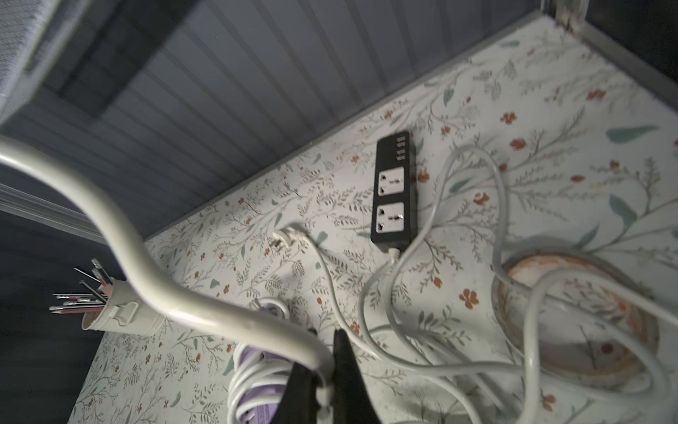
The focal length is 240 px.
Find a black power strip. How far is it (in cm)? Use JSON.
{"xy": [394, 204], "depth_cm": 29.5}
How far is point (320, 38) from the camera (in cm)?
38.0
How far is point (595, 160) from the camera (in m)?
0.23
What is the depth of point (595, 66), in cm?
26.5
